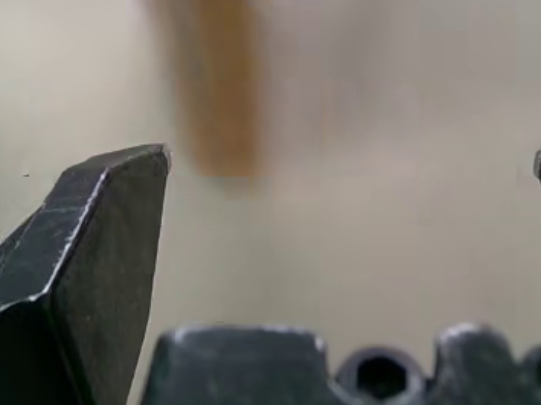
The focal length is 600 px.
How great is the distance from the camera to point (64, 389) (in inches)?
2.60

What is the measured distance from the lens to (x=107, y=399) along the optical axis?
7.2cm

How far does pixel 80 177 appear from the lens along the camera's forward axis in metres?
0.078

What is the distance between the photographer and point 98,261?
0.071 meters

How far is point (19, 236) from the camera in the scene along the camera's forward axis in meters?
0.070

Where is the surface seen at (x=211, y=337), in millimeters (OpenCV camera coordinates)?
(-5, 12, 56)

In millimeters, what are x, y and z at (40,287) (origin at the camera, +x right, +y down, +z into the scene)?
(-22, 8, 61)

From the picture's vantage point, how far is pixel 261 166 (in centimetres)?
18.8

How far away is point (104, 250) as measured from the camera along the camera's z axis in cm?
7.3

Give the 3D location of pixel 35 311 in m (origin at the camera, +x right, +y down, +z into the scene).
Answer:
(-0.022, 0.010, 0.060)

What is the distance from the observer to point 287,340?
5.8 centimetres

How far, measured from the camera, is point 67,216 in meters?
0.070
